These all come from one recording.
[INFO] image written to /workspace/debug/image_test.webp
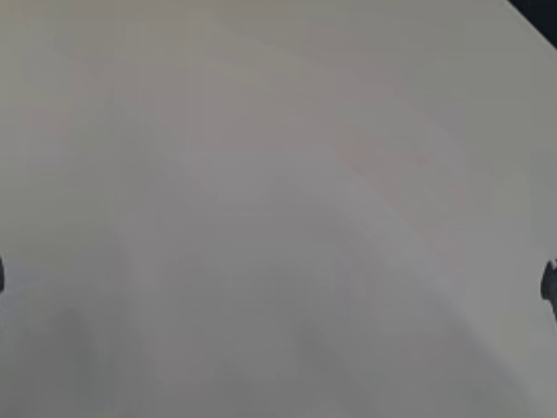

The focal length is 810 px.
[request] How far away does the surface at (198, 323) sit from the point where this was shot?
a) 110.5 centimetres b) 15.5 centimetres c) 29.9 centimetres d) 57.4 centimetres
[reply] b
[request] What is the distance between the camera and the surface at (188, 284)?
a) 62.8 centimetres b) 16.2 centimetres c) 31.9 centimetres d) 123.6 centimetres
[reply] b
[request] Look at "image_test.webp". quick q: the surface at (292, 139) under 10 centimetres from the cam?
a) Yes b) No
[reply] b
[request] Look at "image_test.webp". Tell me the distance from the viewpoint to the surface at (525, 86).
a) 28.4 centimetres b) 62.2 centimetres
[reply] a
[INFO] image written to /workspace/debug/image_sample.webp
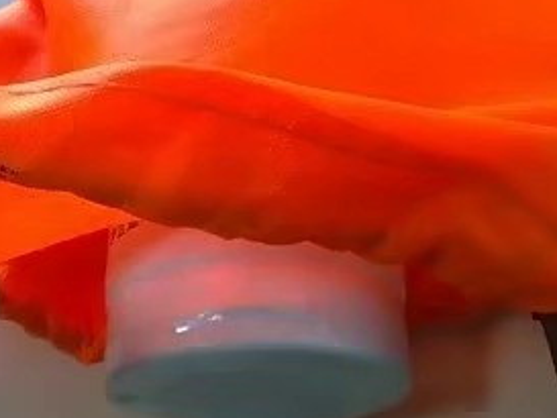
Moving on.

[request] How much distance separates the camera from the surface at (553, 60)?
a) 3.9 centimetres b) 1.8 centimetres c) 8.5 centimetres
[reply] c
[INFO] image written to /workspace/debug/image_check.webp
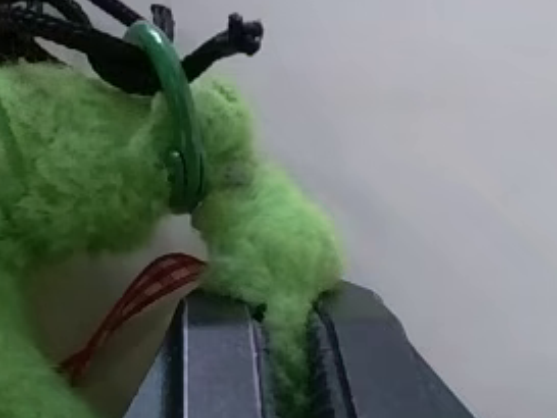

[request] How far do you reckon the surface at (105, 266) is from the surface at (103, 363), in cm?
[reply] 1.3 centimetres
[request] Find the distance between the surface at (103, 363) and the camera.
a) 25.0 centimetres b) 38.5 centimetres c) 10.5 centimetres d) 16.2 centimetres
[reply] c
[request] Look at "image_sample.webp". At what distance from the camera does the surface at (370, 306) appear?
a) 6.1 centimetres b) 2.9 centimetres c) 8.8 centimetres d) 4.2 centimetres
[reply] c
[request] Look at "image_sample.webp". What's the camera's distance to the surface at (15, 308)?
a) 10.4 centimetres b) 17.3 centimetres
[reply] a
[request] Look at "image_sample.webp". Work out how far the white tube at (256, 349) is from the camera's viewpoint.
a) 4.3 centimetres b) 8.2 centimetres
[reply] b
